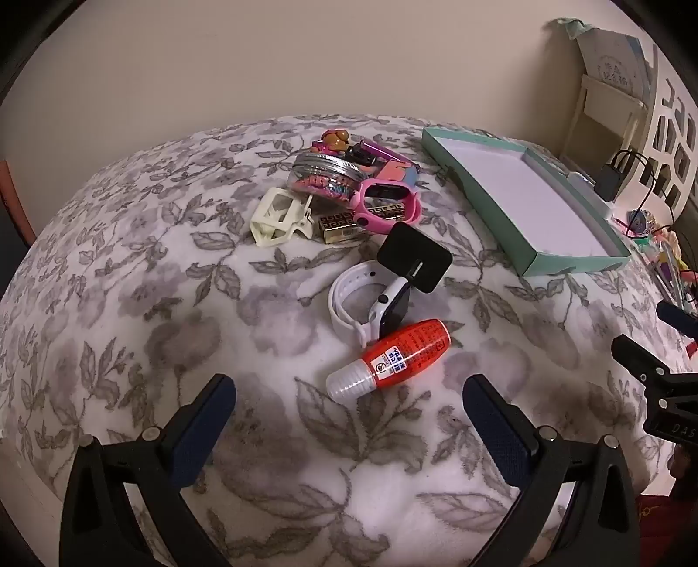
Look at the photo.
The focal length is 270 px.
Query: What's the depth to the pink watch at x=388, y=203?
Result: 231 millimetres.
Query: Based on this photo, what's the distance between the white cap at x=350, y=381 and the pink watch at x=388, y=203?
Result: 165 millimetres.
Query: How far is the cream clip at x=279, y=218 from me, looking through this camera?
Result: 213 millimetres.
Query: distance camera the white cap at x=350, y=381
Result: 135 millimetres.
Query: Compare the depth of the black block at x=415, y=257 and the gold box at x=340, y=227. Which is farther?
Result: The gold box.
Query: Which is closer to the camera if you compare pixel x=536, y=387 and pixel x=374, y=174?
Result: Pixel x=536, y=387.
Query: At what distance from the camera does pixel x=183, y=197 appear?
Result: 279 millimetres.
